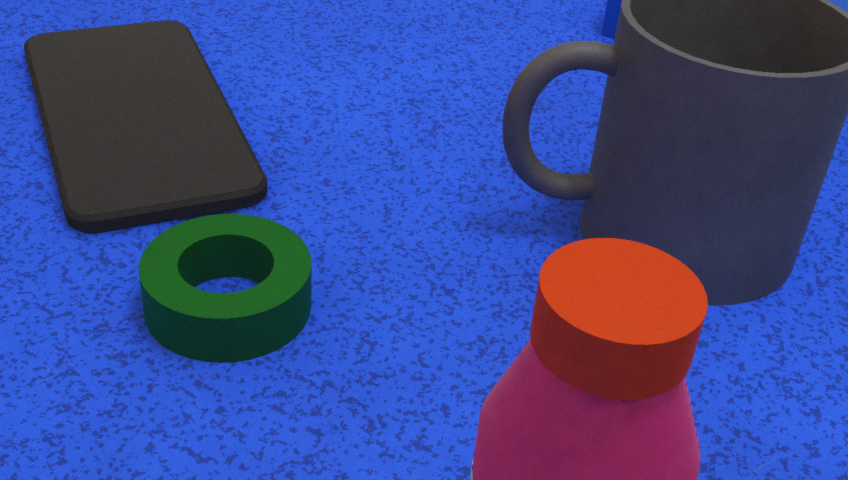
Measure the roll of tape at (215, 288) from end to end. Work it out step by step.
Actual span ≈ 5.5 cm
Edge pixels: (141, 288), (310, 288)
Apparent span = 310 - 141 = 169 px
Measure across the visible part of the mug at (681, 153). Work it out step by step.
Actual span ≈ 11.3 cm
Edge pixels: (505, 153), (833, 153)
Apparent span = 833 - 505 = 328 px
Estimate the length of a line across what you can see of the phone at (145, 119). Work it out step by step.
Actual span ≈ 7.8 cm
Edge pixels: (47, 144), (225, 100)
Apparent span = √((225 - 47)² + (144 - 100)²) = 183 px
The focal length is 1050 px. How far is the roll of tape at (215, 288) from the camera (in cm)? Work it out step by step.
Depth = focal length × actual span / apparent span = 1050 × 5.5 / 169 = 34.2 cm
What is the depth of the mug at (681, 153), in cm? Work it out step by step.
Depth = focal length × actual span / apparent span = 1050 × 11.3 / 328 = 36.2 cm
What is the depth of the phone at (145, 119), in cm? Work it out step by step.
Depth = focal length × actual span / apparent span = 1050 × 7.8 / 183 = 44.8 cm
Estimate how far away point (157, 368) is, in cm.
33.9
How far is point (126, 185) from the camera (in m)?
0.406
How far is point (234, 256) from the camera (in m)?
0.373
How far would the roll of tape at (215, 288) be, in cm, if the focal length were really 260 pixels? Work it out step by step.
Depth = focal length × actual span / apparent span = 260 × 5.5 / 169 = 8.5 cm
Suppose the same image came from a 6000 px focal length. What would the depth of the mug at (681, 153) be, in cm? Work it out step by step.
Depth = focal length × actual span / apparent span = 6000 × 11.3 / 328 = 206.7 cm
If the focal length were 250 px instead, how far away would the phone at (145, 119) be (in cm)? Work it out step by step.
Depth = focal length × actual span / apparent span = 250 × 7.8 / 183 = 10.7 cm
